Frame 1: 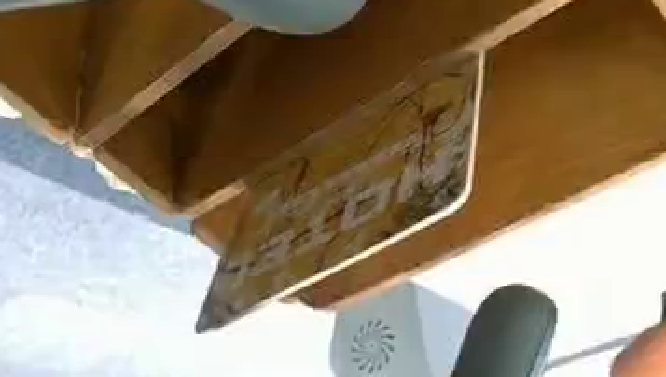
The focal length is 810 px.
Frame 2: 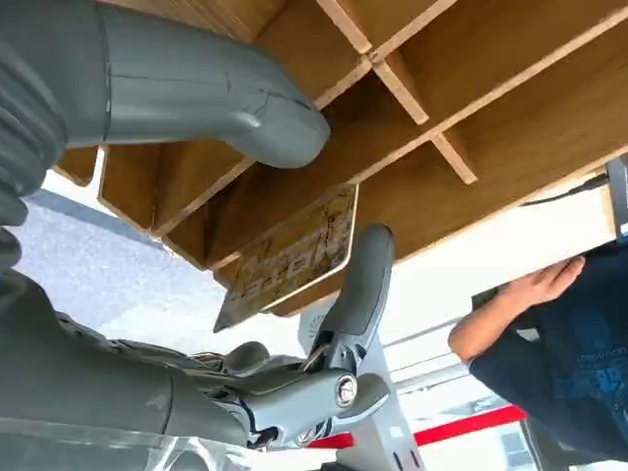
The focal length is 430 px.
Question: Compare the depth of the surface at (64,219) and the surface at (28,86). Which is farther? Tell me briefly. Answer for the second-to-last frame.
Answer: Probably the surface at (64,219).

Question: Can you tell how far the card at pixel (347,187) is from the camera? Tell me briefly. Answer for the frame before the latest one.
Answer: It's roughly 0.143 metres from the lens.

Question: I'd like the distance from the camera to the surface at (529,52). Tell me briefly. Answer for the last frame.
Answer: 0.116 metres or so.

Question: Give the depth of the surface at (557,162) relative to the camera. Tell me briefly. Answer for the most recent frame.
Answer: 0.128 metres from the camera.

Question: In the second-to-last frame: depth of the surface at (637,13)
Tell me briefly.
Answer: The depth is 0.151 metres.

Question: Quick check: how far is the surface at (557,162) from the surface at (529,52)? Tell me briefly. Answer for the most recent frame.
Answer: approx 0.034 metres

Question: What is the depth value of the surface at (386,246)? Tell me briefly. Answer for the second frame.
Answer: 0.145 metres, roughly.

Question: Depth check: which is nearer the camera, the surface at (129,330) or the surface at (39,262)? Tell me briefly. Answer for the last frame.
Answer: The surface at (39,262), I think.

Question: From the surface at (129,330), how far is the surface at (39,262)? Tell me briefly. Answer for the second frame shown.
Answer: It's about 0.850 metres.

